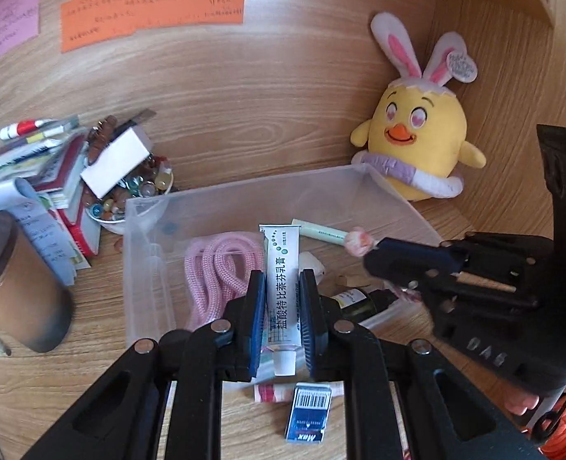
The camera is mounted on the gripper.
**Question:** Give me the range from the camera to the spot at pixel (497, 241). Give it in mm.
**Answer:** 124 mm

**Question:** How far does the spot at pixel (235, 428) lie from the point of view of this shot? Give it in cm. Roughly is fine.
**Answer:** 15 cm

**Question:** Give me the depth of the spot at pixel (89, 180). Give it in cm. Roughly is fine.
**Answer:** 19 cm

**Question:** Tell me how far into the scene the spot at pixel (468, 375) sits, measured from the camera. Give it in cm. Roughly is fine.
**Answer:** 18 cm

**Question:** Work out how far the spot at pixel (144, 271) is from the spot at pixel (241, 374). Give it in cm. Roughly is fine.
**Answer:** 16 cm

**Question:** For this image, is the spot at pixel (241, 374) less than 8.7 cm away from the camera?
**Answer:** yes

